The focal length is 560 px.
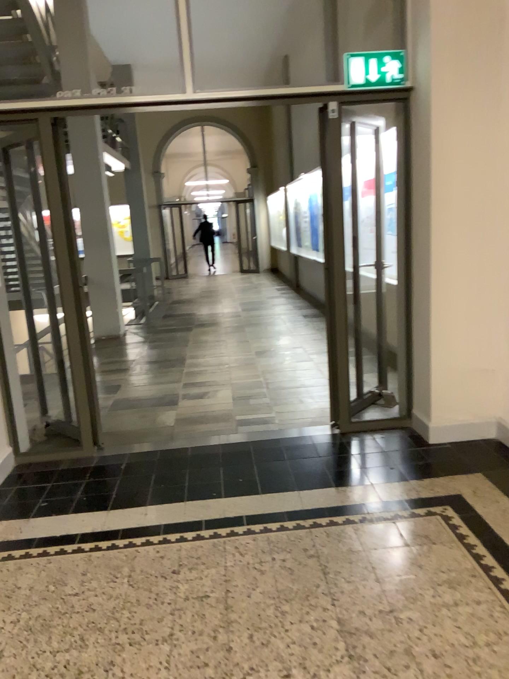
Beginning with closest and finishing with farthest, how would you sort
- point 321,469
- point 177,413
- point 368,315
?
1. point 321,469
2. point 368,315
3. point 177,413

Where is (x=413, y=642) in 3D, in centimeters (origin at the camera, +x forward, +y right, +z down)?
(190, 54, 103)

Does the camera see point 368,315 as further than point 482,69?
Yes

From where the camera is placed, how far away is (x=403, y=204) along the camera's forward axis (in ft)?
12.4

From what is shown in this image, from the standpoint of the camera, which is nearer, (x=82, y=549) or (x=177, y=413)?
(x=82, y=549)

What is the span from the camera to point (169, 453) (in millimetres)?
3619

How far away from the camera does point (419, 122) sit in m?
3.20

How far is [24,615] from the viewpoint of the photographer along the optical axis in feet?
7.13

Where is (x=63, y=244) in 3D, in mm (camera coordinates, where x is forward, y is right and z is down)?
(3508, -1197, -583)

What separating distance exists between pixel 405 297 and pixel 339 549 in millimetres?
1995

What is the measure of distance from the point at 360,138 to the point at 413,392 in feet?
5.79

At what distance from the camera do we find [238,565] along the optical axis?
7.89 ft

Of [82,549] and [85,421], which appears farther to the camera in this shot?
[85,421]

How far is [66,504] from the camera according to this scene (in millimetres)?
3025

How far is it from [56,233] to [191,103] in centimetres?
115

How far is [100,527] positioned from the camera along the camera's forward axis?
9.02 ft

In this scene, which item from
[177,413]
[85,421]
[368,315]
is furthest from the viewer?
[177,413]

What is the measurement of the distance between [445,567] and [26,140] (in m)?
3.55

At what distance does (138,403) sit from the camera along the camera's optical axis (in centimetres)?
467

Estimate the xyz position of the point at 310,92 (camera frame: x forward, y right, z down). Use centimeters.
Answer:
(341, 33, -148)

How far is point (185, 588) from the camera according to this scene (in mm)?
2270

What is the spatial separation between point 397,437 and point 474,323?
2.83ft

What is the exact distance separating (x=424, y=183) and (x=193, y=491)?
2.18 metres
